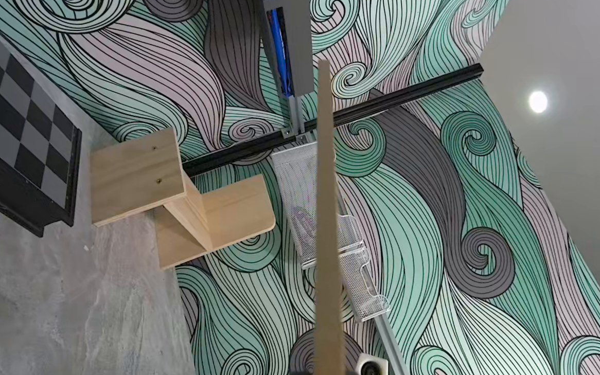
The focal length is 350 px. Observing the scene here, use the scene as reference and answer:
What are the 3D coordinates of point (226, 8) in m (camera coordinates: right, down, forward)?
(-0.120, -0.280, 0.593)

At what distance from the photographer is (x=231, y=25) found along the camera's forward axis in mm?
624

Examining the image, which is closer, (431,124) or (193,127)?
(193,127)

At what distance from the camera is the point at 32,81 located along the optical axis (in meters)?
0.440

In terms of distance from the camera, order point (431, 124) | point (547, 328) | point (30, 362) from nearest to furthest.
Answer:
point (30, 362) → point (547, 328) → point (431, 124)

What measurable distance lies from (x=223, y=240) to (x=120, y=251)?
196 mm

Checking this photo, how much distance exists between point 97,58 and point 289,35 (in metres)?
0.342

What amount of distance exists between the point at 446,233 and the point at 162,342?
670 mm

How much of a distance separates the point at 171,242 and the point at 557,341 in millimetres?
885

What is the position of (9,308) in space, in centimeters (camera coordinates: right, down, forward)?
(-27.7, 10.9, 35.0)

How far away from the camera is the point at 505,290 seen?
31.39 inches

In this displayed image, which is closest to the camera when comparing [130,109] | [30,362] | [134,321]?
[30,362]

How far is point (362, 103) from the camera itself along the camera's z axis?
0.958 m

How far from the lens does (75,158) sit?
48.0 cm

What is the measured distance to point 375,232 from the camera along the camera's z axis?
0.866 m

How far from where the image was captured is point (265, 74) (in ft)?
2.461

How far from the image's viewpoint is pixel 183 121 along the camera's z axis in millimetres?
793

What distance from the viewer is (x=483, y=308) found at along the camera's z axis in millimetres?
787

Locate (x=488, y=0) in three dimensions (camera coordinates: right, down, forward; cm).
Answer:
(43.4, -40.0, 77.0)

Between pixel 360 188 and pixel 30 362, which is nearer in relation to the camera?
pixel 30 362

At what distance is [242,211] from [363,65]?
428 mm

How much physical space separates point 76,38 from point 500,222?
0.952 m

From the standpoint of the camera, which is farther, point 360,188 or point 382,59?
point 360,188
